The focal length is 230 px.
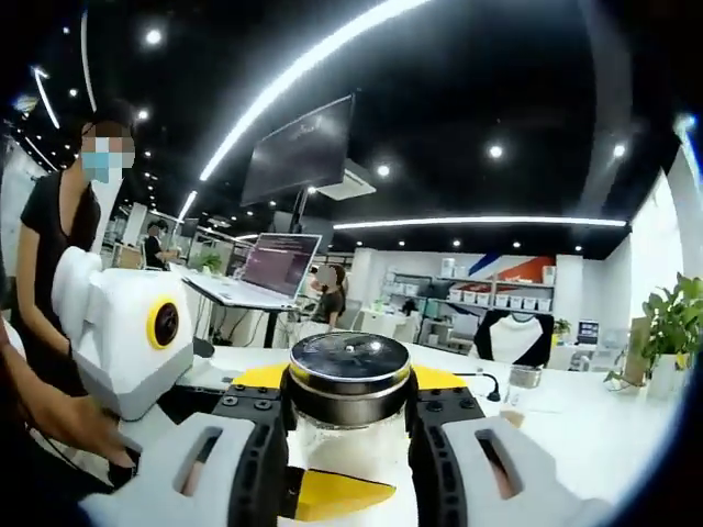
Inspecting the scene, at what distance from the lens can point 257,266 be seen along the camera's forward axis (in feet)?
2.812

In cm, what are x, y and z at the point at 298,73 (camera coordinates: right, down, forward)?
(-42.6, -158.0, 140.1)

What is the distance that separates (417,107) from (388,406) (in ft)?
8.977

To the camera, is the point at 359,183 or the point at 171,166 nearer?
the point at 359,183

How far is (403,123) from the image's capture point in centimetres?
234.6

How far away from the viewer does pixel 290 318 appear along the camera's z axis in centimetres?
227.6

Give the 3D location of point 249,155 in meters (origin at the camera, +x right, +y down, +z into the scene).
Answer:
(-1.744, -1.893, 3.469)

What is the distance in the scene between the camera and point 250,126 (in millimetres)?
2734

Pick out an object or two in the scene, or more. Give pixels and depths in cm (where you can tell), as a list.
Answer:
- person (55, 253)
- small jar (525, 377): 22.9 cm
- laptop (275, 268): 79.6 cm
- lid (349, 373): 8.4 cm
- plant (659, 335)

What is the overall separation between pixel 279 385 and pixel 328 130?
2.537 ft

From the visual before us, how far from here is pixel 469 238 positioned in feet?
16.838

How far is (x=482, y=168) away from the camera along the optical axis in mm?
2697

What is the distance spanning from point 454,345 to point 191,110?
19.753ft

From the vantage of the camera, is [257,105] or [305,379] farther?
[257,105]

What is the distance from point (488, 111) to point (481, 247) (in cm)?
410.1

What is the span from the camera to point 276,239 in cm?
87.1

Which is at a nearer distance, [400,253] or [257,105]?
[257,105]

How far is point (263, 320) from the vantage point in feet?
6.661
